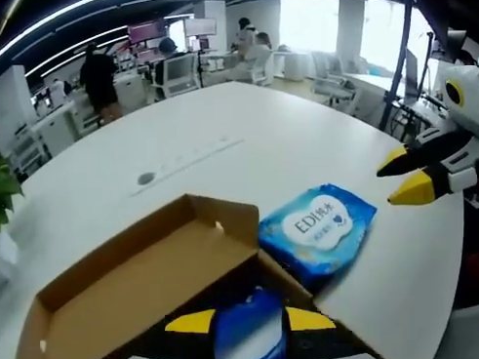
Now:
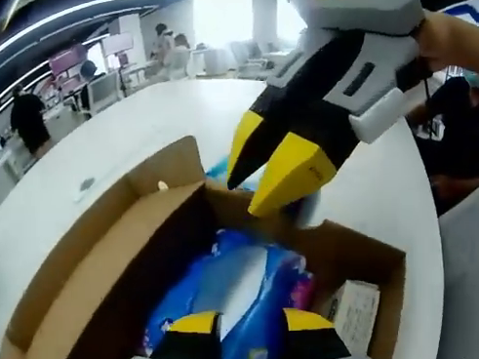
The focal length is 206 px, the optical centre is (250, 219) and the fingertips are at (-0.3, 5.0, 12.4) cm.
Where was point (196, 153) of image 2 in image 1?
[256, 224]
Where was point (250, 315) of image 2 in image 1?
out of view
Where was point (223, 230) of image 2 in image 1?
[261, 288]
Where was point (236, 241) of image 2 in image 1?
[267, 301]
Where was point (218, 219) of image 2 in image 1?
[259, 280]
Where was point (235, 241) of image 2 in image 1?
[266, 300]
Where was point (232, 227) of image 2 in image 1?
[268, 289]
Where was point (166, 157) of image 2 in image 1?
[228, 208]
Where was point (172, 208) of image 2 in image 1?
[223, 268]
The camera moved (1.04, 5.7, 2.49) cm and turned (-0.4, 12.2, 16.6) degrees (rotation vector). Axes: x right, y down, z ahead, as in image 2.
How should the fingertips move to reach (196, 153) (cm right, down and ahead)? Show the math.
Same point in image 1: (256, 224)
Lens distortion: small
With the camera's turn undone = (256, 224) rotated by (0.4, -12.2, -16.6) degrees = (213, 227)
Parallax in y = 227 - 153 = 74 px
Pixels from centre = 227 - 219 = 8 px
Depth = (focal length · move down - pixels from centre · move ahead) / parallax = (206 · 5.7 - 8 · 2.49) / 74 = (1174.2 - 19.92) / 74 = 1154.28 / 74 = 15.6 cm
Right of the camera ≈ -4.3 cm
Down from the camera ≈ -5.3 cm
Offset = (right, down, depth) - fingertips = (-4.3, -5.3, 15.6) - (-0.3, 5.0, 12.4) = (-4.0, -10.3, 3.2) cm
Would the fingertips close on that exact spot? no
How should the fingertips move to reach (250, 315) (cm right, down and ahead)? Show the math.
Same point in image 1: out of view, so can't triangulate
Depth ≈ 11.0 cm
Right of the camera ≈ 0.0 cm
Down from the camera ≈ 5.5 cm
Offset = (right, down, depth) - fingertips = (0.0, 5.5, 11.0) - (-0.3, 5.0, 12.4) = (0.3, 0.5, -1.4) cm
Would the fingertips close on that exact spot? yes
